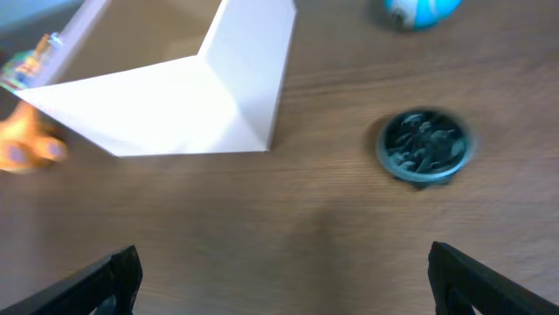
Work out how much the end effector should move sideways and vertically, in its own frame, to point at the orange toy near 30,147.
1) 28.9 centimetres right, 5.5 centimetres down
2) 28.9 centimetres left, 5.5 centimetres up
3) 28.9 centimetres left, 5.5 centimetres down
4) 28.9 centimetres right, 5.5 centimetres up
3)
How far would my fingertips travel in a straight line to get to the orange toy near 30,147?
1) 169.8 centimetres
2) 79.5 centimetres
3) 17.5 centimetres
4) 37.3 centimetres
4)
